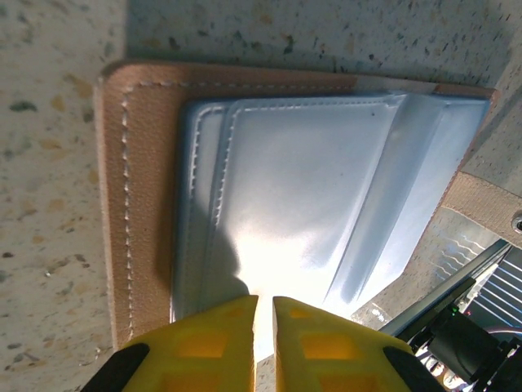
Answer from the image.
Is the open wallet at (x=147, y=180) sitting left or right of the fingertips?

left

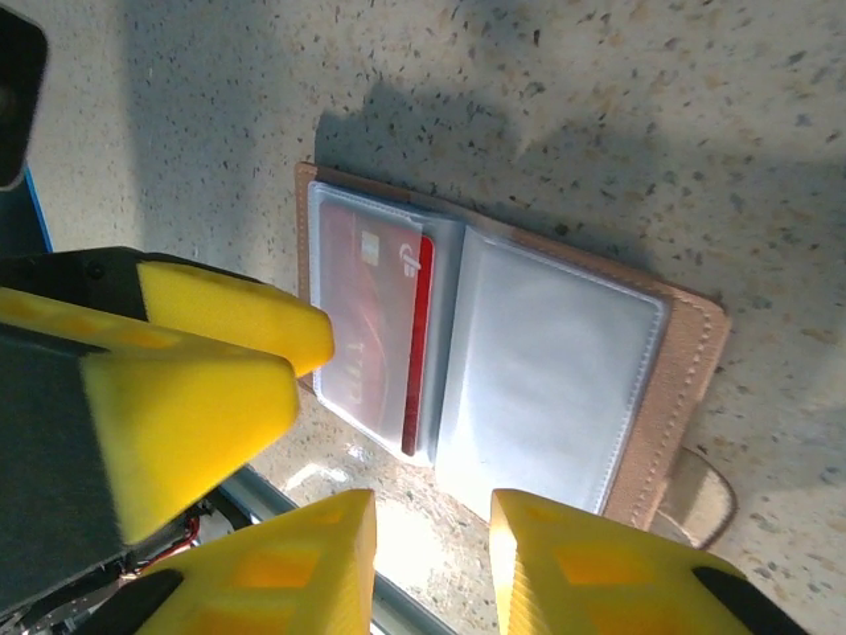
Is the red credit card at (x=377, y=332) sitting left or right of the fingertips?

left

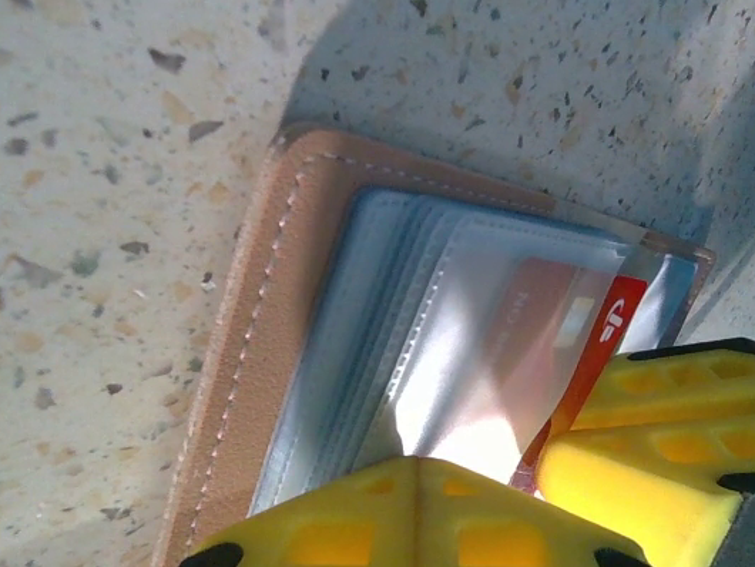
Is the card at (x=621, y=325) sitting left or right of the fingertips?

right

